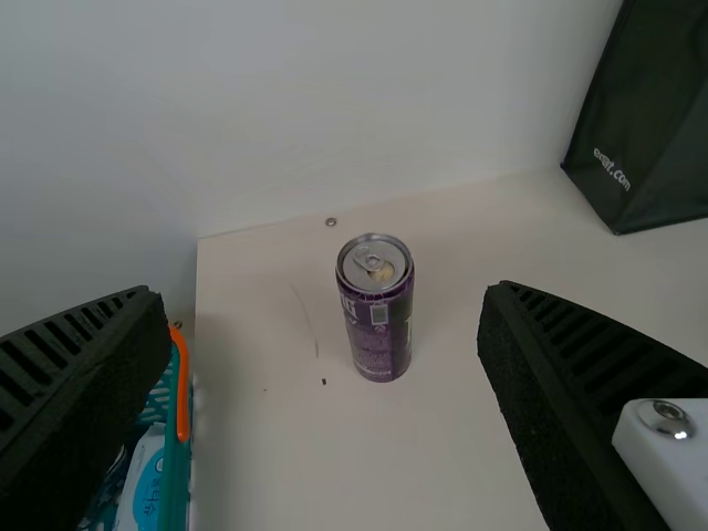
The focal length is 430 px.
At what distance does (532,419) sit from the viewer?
0.276 feet

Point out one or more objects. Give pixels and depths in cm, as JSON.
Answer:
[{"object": "can", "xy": [376, 315], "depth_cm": 31.1}]

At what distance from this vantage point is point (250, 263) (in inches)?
20.03

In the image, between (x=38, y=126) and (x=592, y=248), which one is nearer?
(x=38, y=126)

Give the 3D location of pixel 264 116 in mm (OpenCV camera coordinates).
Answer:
(-90, -143, 433)

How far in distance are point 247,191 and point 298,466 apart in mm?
296

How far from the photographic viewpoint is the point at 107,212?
48.2 cm

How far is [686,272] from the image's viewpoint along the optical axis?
0.456 m

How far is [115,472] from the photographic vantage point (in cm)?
47.3

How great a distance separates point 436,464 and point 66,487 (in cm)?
33.9

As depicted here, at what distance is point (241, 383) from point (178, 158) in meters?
0.239

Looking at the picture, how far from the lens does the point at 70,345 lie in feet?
0.295

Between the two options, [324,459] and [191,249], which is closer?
[324,459]

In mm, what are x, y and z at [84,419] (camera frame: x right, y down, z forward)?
(-49, 30, 78)

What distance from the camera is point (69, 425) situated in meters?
0.074

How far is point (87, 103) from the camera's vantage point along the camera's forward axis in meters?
0.388

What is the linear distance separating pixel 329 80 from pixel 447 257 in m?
0.228

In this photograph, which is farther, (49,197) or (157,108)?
(49,197)
